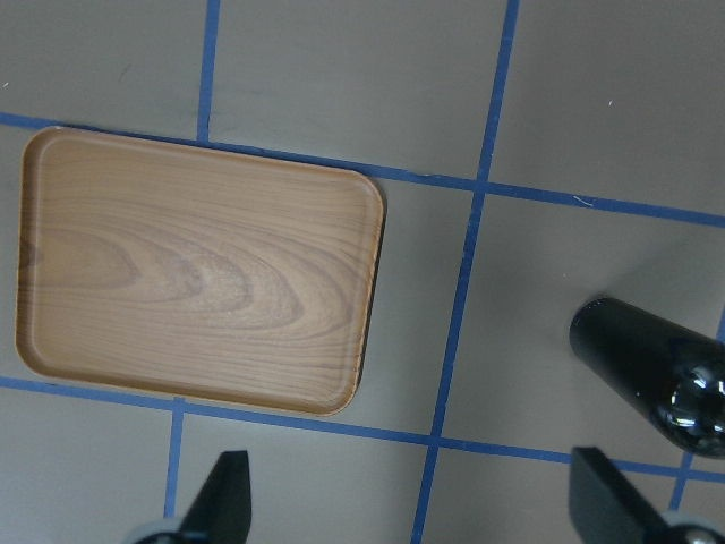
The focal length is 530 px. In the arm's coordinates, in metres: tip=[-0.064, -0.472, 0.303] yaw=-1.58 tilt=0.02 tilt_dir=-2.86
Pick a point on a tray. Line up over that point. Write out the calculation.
Tray: at (185, 271)
Going straight down, the gripper lands at: (380, 293)
Offset right in the picture ≈ -0.174 m
Offset up in the picture ≈ 0.023 m
Picture right, in the arm's axes = (cos(yaw), sin(yaw)) = (cos(-1.58), sin(-1.58)) = (-0.009, -1.000)
Picture up, in the arm's axes = (-sin(yaw), cos(yaw)) = (1.000, -0.009)
Move = offset right × picture right + offset up × picture up = -0.174 × (-0.009, -1.000) + 0.023 × (1.000, -0.009) = (0.025, 0.174) m
New position = tip + move = (-0.064, -0.472) + (0.025, 0.174) = (-0.039, -0.298) m
Distance to move = √(0.025² + 0.174²) = 0.176 m
Lined up before moving (within 0.02 m)? 0.176 ≥ 0.02, so no
